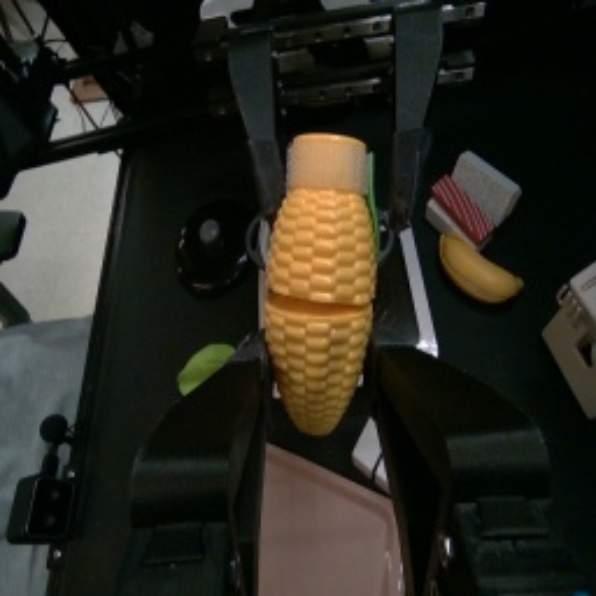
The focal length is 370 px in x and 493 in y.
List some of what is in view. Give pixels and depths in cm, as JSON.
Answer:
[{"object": "yellow cob", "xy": [317, 282], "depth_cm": 10.5}]

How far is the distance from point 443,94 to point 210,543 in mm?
624

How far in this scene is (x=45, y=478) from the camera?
36.7cm

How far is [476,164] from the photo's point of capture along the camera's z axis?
44.1 cm

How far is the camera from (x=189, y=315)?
1.552 ft

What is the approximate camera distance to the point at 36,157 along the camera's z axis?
0.61 m

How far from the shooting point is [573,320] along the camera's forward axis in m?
0.31

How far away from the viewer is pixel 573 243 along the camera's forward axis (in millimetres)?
438

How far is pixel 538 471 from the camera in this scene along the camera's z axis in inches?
2.81

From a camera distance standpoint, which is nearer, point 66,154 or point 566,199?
point 566,199

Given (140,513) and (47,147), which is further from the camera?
(47,147)

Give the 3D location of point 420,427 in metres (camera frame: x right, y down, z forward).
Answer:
(0.028, 0.023, 0.086)

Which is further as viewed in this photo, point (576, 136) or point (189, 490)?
point (576, 136)

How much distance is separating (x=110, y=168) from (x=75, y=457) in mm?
1485

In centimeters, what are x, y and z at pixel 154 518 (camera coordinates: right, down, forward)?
(-2.8, 3.2, 7.1)

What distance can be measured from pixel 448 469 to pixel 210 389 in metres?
0.06

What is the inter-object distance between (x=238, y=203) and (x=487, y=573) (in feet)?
1.60

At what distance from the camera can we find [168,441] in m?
0.08
